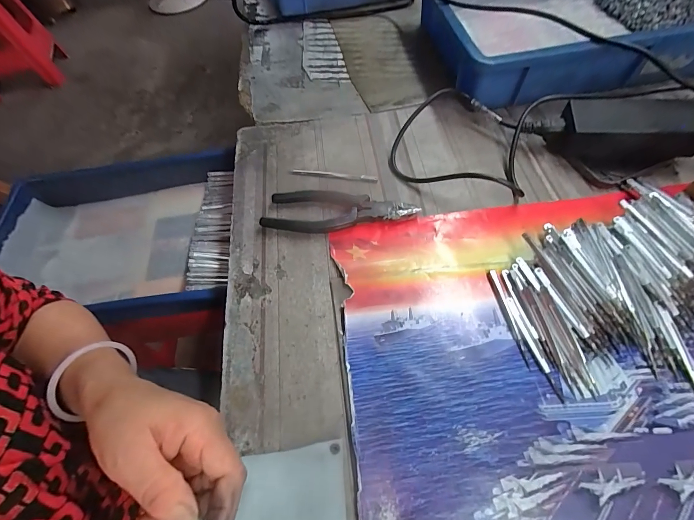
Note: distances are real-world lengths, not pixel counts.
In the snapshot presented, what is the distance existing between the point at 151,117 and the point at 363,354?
4.952 feet

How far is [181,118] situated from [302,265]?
1.311m

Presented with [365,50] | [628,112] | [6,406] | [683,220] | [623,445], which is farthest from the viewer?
[365,50]

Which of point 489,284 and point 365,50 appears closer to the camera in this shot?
point 489,284

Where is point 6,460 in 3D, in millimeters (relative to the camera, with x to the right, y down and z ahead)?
(-218, 129, 207)

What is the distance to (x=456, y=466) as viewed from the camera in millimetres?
245

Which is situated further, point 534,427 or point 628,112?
point 628,112

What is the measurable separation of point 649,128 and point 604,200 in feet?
0.284

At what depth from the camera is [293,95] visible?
1.558 feet

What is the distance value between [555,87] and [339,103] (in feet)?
0.941

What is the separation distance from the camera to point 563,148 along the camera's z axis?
1.233 feet

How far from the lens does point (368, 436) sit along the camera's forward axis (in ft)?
0.838

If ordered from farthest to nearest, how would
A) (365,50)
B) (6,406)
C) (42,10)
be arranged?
1. (42,10)
2. (365,50)
3. (6,406)

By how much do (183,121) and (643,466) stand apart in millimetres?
1559

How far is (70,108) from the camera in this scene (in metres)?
1.448

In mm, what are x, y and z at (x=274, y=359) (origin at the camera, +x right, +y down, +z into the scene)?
(-65, 89, 290)

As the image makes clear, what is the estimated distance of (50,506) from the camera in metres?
0.219

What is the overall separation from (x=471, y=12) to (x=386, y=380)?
479 mm

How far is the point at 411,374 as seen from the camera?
10.99 inches

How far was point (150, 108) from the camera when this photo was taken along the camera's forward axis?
1.371m

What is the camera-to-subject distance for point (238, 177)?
39.8cm

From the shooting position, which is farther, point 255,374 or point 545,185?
point 545,185

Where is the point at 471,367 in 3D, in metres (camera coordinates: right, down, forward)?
(0.107, 0.092, 0.280)
